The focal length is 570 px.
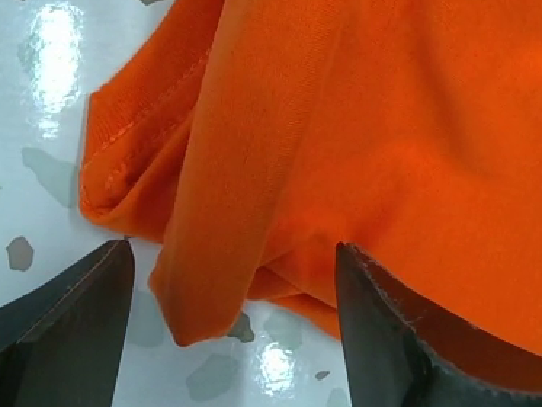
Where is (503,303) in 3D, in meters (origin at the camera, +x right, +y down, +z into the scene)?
(0.075, 0.032, 0.186)

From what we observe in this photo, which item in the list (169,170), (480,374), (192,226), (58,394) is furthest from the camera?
(169,170)

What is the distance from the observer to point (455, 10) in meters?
0.140

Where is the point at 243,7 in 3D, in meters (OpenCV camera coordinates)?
(-0.006, -0.043, 0.122)

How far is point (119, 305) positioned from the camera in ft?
0.441

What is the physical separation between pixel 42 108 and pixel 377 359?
12.1cm

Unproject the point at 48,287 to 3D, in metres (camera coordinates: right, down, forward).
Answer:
(-0.043, 0.016, 0.109)

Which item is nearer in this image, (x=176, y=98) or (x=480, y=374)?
(x=480, y=374)

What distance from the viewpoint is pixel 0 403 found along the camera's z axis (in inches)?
2.87

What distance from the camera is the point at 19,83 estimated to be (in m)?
0.163

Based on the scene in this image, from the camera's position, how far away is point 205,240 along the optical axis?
5.41 inches

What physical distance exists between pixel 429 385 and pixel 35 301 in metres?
0.069

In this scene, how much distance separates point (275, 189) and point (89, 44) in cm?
7.8

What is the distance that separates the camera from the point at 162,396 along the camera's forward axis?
188mm

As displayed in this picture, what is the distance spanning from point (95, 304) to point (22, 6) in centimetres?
9.8

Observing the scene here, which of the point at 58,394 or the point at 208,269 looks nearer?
the point at 58,394

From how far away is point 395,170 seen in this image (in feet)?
0.560

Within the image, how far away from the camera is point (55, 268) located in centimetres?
17.3

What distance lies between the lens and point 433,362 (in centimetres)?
7.6

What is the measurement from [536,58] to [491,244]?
5.9 centimetres

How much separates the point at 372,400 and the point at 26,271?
0.114 metres

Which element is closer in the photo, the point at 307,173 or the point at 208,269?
the point at 208,269

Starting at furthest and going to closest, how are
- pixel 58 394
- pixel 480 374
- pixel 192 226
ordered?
pixel 192 226, pixel 58 394, pixel 480 374
